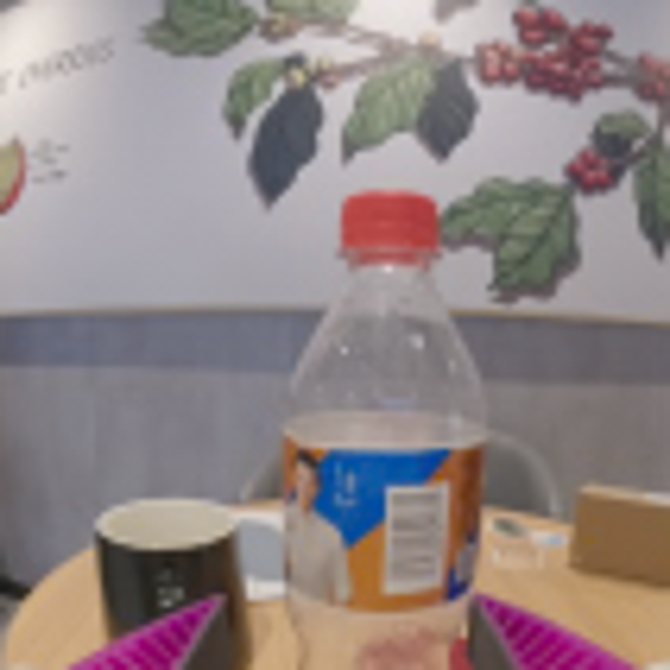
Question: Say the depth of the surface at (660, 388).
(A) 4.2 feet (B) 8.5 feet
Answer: A

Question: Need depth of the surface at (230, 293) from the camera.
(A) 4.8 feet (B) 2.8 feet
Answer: A

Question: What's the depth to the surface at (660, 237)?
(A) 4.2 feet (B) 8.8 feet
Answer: A

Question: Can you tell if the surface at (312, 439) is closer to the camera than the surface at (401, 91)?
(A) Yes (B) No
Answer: A

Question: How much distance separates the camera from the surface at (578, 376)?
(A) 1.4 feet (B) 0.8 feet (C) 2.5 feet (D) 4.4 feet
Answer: D

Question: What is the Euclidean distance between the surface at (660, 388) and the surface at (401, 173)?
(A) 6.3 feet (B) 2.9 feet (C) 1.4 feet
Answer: B

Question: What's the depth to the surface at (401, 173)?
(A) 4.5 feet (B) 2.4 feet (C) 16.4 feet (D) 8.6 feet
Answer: A

